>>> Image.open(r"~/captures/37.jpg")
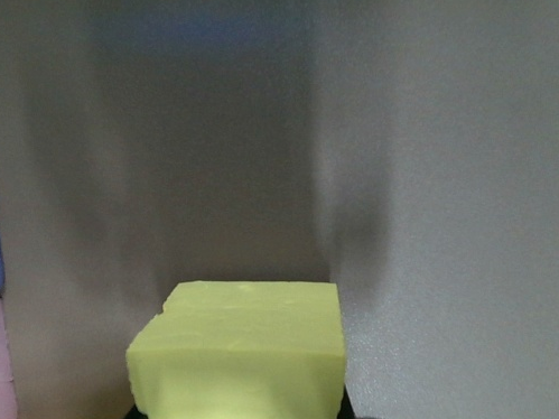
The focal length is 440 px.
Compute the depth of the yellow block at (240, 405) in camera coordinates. From where the picture was taken, the yellow block at (240, 405) is about 0.116 m away.
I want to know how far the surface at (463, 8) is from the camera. From the lens, the surface at (463, 8) is about 0.168 m away.
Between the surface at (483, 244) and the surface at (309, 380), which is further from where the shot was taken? As for the surface at (309, 380) and the surface at (483, 244), the farther away is the surface at (483, 244).
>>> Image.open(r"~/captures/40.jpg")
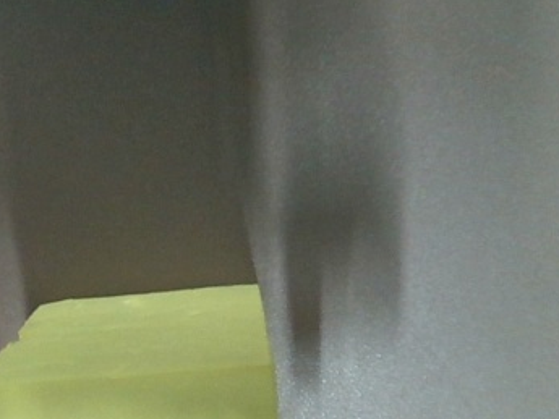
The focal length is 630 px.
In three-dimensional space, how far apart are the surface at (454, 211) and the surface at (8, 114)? The 3D distance between the surface at (454, 211) and the surface at (8, 114) comes to 0.127 m.
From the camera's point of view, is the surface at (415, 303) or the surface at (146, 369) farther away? Comparing the surface at (415, 303) and the surface at (146, 369), the more distant object is the surface at (415, 303).
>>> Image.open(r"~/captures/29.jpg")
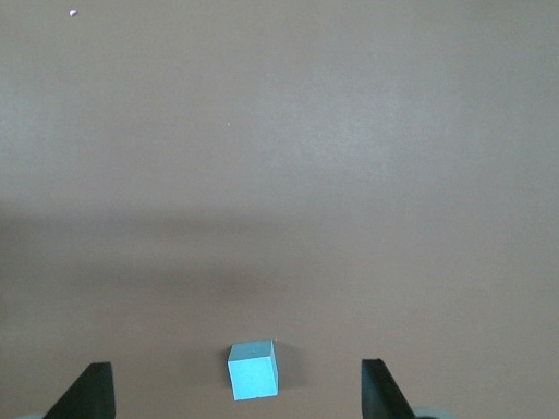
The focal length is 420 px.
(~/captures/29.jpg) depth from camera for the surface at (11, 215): The distance from the camera to the surface at (11, 215) comes out to 0.618 m.
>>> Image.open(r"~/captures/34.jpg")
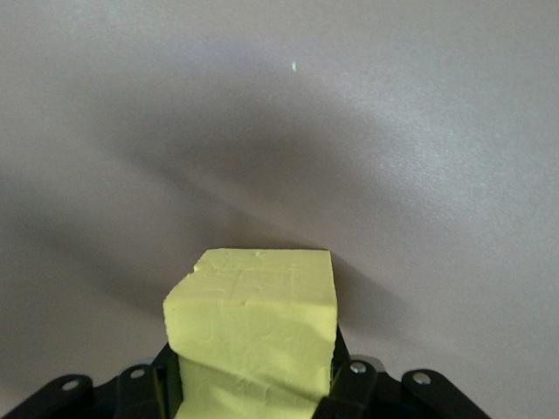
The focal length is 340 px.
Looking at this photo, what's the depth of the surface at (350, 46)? Seen from the camera, the surface at (350, 46) lies at a depth of 0.146 m.
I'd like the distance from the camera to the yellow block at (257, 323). The camera sees the yellow block at (257, 323) at a depth of 0.118 m.
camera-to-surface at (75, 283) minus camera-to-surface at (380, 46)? With the surface at (380, 46) set to zero depth, the surface at (75, 283) sits at 0.047 m.
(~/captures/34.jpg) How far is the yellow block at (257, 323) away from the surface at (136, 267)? Measured point to point, the yellow block at (257, 323) and the surface at (136, 267) are 0.097 m apart.
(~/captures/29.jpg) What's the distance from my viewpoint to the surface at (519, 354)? From the lens, the surface at (519, 354) is about 0.631 m away.
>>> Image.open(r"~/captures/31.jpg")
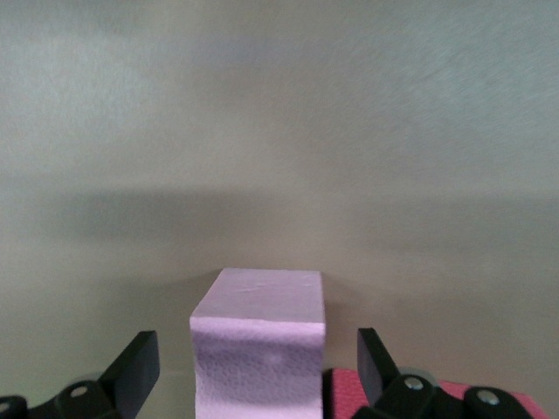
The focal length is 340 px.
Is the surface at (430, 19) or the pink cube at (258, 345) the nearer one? Of the surface at (430, 19) and the pink cube at (258, 345), the one in front from the camera's view is the pink cube at (258, 345).
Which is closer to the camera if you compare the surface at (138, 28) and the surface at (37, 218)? Between the surface at (138, 28) and the surface at (37, 218), the one closer to the camera is the surface at (138, 28).
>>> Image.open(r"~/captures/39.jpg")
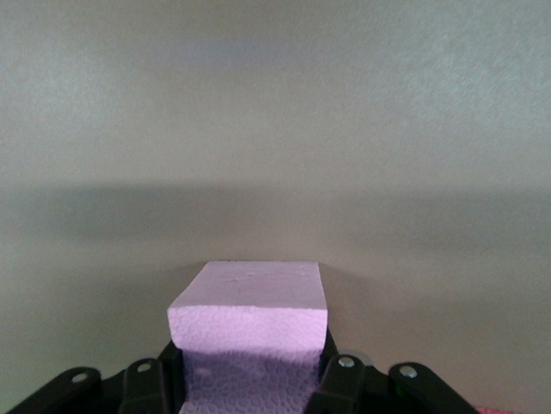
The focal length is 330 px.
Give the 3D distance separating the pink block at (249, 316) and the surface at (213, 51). The vector from the pink block at (249, 316) to the surface at (213, 51) has a length of 0.127 m.
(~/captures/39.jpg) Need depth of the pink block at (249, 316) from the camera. The estimated depth of the pink block at (249, 316) from the camera is 0.119 m.
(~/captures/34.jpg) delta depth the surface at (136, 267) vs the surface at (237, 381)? Along the optical axis, the surface at (136, 267) is offset behind the surface at (237, 381) by 0.060 m.
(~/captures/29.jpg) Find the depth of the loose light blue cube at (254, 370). The loose light blue cube at (254, 370) sits 0.579 m from the camera.
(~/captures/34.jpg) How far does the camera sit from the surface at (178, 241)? Measured from the camera, the surface at (178, 241) is 0.177 m away.
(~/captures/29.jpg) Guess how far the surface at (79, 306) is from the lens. The surface at (79, 306) lies at roughly 0.631 m from the camera.
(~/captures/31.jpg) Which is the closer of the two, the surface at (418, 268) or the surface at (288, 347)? Of the surface at (418, 268) and the surface at (288, 347), the camera is closer to the surface at (288, 347).
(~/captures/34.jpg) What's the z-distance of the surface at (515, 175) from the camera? From the lens, the surface at (515, 175) is about 0.147 m away.
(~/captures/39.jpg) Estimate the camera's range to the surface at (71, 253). The depth of the surface at (71, 253) is 0.195 m.
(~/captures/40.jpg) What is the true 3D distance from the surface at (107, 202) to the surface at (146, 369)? The surface at (146, 369) lies at a distance from the surface at (107, 202) of about 0.069 m.
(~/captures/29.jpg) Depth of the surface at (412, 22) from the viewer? The distance between the lens and the surface at (412, 22) is 0.582 m.
